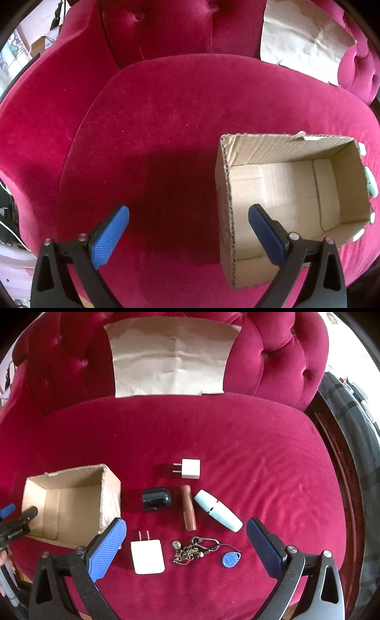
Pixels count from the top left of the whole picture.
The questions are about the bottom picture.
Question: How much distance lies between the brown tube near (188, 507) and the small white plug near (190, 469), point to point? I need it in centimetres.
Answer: 6.0

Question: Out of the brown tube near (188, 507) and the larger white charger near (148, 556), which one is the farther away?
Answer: brown tube

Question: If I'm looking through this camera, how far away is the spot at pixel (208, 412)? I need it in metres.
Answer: 0.318

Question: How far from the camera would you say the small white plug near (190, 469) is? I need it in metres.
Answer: 0.233

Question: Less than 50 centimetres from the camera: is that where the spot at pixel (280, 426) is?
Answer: Yes

